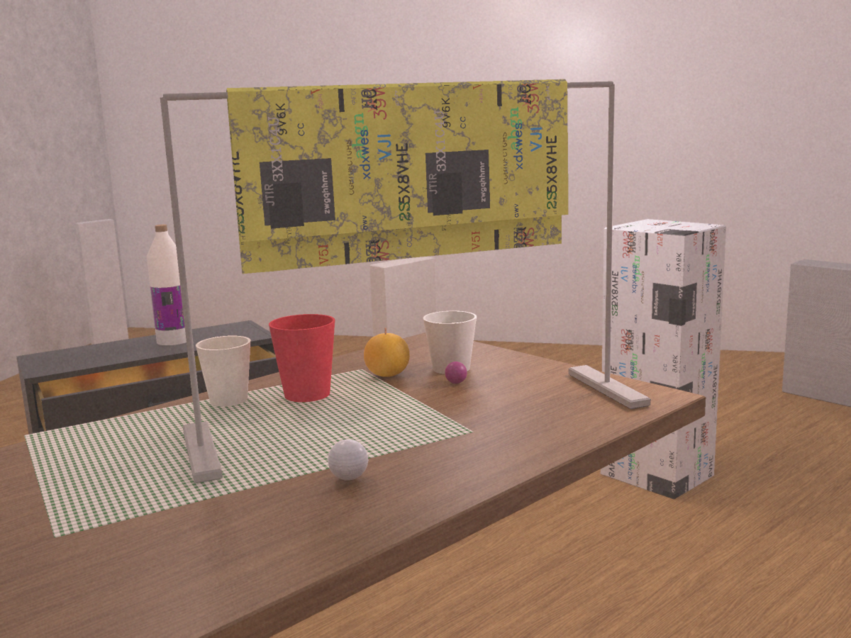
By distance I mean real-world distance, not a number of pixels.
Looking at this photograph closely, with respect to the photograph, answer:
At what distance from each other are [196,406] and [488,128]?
46.8cm

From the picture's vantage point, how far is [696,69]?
394.4cm

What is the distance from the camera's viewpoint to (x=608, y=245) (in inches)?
43.19

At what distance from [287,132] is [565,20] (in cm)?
345.3

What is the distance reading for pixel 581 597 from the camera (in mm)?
2148

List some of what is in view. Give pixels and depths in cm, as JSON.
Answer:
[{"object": "ball", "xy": [347, 459], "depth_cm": 87.4}]

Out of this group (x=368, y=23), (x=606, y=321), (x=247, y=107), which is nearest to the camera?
(x=247, y=107)

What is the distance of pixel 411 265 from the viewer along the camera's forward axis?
3.624 meters

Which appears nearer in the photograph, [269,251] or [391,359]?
[269,251]

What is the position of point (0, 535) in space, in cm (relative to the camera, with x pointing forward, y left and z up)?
(80.4, 40.4, -20.6)

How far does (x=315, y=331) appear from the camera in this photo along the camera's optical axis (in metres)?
1.113

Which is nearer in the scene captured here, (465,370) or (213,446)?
(213,446)

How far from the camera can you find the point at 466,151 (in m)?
0.998

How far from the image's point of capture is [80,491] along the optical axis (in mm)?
892

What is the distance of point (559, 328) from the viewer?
4420 mm

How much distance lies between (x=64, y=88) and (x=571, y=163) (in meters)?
2.717

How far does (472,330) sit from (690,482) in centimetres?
173.5

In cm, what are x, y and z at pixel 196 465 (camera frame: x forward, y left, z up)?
(91.8, 24.9, -15.9)
